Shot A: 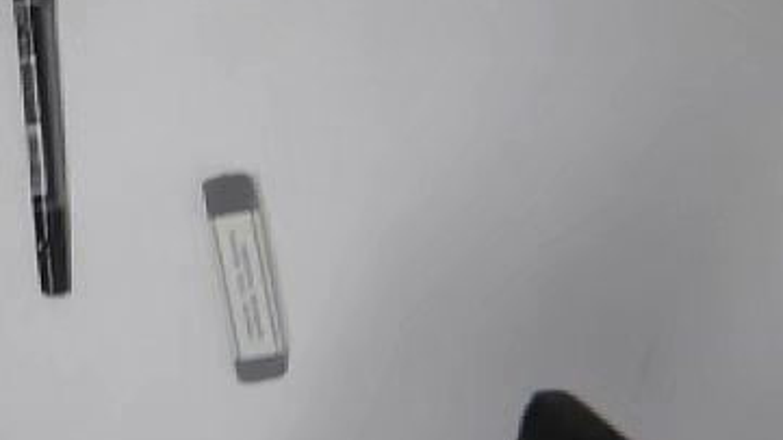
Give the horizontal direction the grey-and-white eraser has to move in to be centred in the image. right
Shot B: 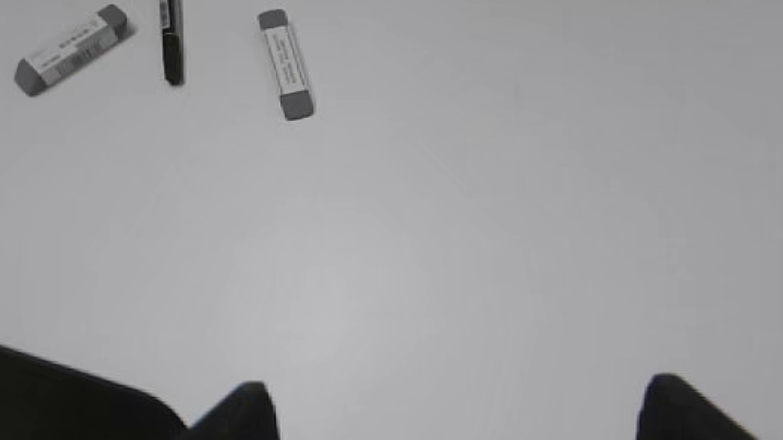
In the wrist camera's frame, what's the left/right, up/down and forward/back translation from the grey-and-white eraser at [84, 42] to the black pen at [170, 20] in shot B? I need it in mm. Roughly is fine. 40 mm right, 16 mm up, 11 mm forward
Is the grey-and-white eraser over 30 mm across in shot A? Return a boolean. false
